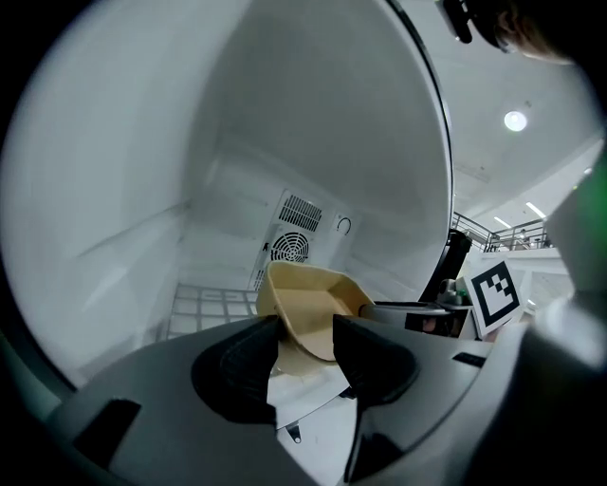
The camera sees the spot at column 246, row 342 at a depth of 6.2 cm.
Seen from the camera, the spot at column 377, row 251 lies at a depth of 32.1 cm.
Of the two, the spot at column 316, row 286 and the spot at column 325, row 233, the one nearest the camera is the spot at column 316, row 286.
